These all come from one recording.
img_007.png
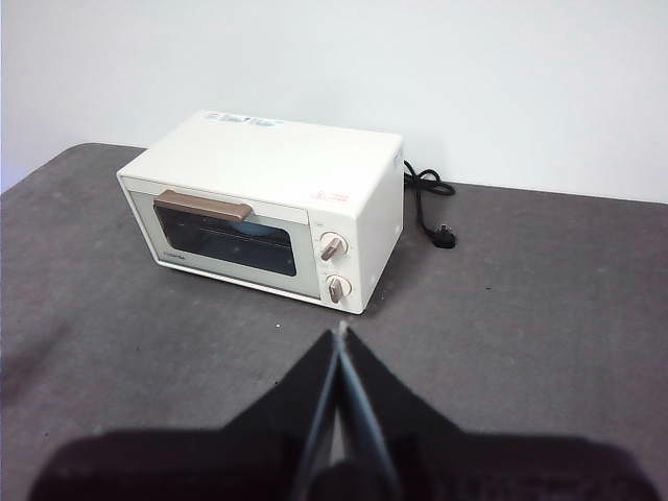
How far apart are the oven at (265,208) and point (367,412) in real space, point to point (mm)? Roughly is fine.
524mm
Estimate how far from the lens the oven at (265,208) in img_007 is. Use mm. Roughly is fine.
594mm
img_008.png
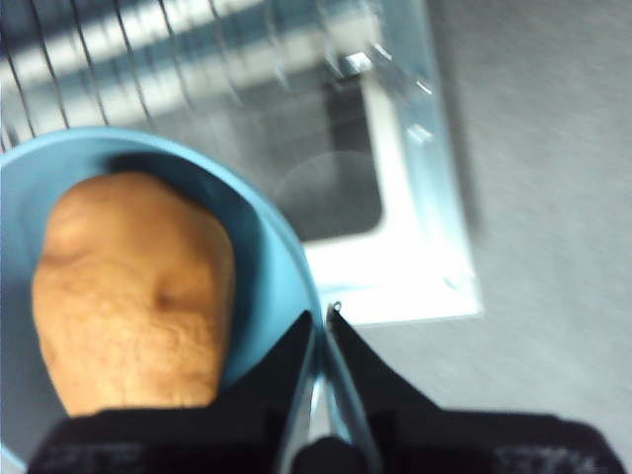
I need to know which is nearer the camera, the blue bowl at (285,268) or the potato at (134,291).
the potato
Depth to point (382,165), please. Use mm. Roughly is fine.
220mm
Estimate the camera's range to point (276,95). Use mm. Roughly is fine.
270mm
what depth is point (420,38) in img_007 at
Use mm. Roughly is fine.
790mm
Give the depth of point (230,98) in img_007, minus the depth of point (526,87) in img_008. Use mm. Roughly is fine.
743mm
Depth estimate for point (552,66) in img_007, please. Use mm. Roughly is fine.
759mm
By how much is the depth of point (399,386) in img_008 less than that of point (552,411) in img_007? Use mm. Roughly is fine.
477mm
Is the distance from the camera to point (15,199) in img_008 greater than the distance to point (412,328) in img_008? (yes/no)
no
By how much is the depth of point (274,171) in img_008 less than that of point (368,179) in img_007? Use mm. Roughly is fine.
321mm
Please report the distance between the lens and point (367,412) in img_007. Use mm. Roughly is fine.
87mm
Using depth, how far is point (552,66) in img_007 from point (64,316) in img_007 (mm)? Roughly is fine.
863mm
